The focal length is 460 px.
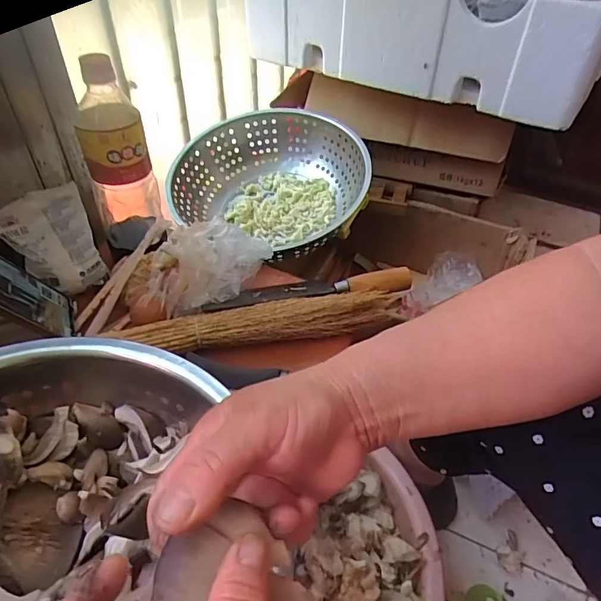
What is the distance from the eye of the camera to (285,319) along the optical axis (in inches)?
21.73

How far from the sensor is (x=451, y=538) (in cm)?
69.8

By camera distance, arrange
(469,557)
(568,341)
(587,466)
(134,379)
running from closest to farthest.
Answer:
(568,341) → (587,466) → (134,379) → (469,557)

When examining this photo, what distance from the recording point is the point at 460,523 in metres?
0.712

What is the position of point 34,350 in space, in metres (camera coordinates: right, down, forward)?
(-0.234, 0.044, 0.410)

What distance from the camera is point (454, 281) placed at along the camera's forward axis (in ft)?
3.002

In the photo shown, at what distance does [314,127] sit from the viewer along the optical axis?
850 mm

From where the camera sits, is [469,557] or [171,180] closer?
[469,557]

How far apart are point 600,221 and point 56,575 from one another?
1390 mm

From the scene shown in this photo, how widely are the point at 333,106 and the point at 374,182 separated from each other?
168 mm

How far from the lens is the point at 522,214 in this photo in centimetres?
127.4

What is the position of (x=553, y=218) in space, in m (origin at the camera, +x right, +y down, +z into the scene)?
(0.696, -0.226, 1.276)

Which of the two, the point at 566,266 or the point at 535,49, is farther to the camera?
the point at 535,49

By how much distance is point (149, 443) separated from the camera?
424 millimetres

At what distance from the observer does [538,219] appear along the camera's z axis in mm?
1269

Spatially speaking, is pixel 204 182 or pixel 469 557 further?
pixel 204 182

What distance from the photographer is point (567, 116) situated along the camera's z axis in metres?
0.662

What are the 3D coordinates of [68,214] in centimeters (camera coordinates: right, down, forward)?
(-28.3, -10.5, 56.7)

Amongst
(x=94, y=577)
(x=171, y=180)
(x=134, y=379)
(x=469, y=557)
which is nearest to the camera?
(x=94, y=577)

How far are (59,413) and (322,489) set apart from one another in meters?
0.295

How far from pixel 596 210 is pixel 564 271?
118.7 centimetres

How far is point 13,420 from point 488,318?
412mm

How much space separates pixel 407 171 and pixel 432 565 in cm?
67.0
